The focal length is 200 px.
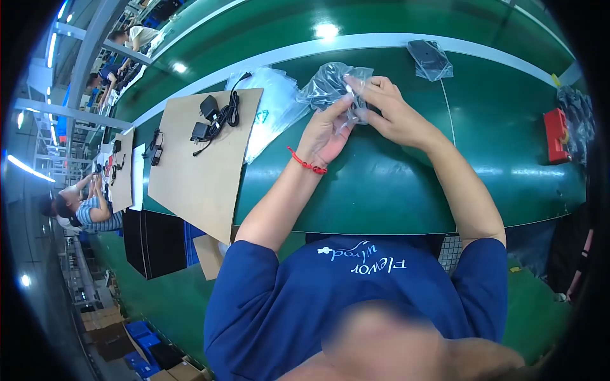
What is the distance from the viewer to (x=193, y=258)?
1207 mm

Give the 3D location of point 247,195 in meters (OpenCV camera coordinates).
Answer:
(-0.129, 0.023, 0.429)

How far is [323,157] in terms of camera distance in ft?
1.002

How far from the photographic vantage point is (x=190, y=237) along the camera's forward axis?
1184 mm

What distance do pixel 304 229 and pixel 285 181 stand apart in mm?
111

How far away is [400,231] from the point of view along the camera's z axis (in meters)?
0.315

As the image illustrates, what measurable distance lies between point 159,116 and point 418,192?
87.7 cm

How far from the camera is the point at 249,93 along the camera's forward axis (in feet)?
1.401

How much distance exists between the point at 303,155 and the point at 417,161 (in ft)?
0.698

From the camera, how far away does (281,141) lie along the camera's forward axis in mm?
404

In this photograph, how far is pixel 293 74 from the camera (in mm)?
401

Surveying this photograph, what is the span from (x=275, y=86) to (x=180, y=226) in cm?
114.8

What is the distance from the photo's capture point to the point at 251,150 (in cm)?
41.9

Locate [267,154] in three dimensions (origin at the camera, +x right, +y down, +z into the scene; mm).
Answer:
(-80, -67, 413)

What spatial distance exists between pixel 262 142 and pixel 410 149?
0.303 meters

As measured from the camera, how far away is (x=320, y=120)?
11.09 inches

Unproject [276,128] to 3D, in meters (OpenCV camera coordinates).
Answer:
(-0.060, -0.122, 0.405)

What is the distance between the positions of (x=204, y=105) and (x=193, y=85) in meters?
0.176
